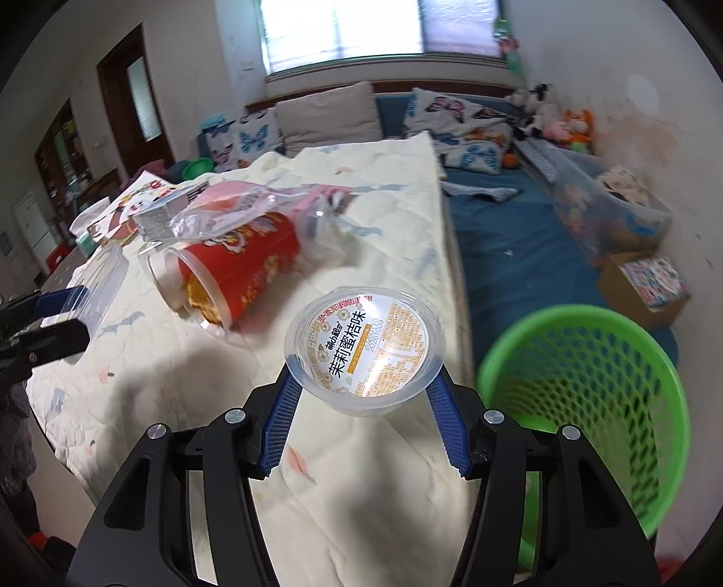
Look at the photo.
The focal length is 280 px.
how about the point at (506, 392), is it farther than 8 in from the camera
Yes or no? yes
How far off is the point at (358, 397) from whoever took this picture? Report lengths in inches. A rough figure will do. About 4 in.
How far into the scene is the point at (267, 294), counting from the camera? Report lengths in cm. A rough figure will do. Around 25 cm.
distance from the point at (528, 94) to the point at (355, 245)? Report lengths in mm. They're about 1572 mm apart.
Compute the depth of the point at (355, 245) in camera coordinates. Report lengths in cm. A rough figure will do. 29 cm, roughly.
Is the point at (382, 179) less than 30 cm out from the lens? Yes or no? no
